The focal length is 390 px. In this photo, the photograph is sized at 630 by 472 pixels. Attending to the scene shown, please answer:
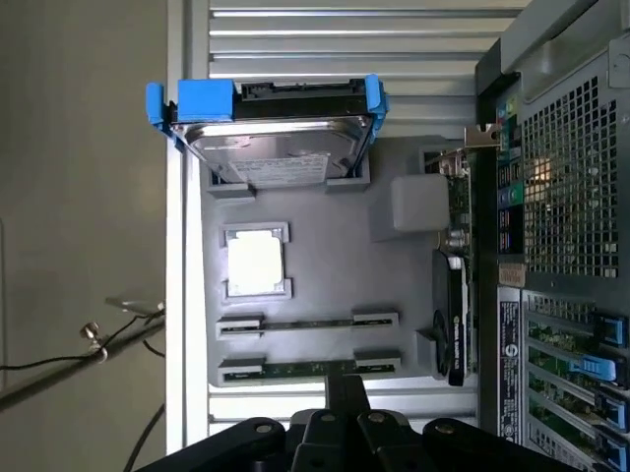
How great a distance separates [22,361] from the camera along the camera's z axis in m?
1.18

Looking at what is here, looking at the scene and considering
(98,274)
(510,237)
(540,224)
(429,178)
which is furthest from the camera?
(98,274)

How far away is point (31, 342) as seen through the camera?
1.18m

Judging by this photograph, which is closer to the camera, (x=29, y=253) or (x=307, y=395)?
(x=307, y=395)

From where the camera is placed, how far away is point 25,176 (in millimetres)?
1209

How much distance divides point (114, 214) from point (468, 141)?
120.9 cm

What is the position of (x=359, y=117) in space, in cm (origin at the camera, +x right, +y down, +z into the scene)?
(2.2, -6.0, 18.8)

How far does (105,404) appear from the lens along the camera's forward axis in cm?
115.3

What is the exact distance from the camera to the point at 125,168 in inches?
47.23

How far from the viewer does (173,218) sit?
0.34 meters

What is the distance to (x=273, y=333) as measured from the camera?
329 millimetres

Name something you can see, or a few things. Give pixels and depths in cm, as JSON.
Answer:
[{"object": "grey tray", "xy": [324, 255], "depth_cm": 33.2}, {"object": "hard drive", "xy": [282, 138], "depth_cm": 20.0}, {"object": "processor chip", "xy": [256, 263], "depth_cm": 31.8}, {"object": "ram", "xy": [295, 371], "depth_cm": 31.1}]

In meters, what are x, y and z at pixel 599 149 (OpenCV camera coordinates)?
(0.155, -0.049, 0.207)

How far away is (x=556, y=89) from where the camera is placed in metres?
0.24

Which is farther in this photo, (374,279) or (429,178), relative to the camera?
(374,279)

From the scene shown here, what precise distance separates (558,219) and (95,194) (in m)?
1.28

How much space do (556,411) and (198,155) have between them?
0.970ft

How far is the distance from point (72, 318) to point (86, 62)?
80.9 centimetres
